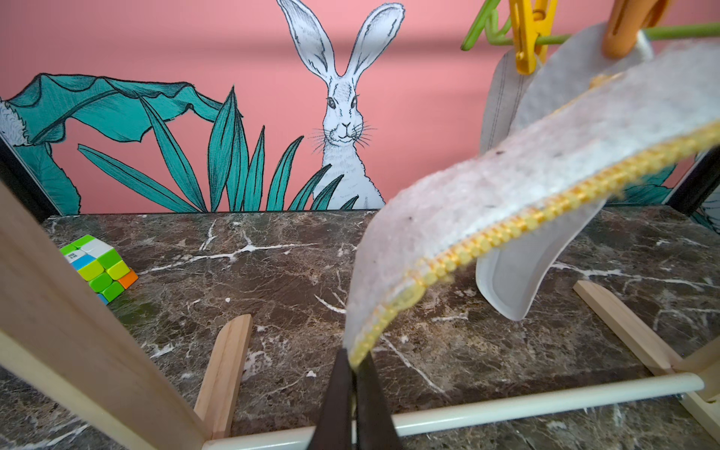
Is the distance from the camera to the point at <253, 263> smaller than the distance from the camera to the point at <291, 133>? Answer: yes
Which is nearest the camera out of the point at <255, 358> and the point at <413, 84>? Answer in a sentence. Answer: Pretty sure it's the point at <255, 358>.
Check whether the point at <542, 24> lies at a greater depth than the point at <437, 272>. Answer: yes
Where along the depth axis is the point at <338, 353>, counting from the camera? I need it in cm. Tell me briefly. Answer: Somewhere near 9.1 cm.
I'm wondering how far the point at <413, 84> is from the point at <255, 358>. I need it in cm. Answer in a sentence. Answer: It comes to 39.2 cm.
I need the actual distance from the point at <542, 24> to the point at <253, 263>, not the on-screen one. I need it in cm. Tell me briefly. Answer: approx 36.6 cm
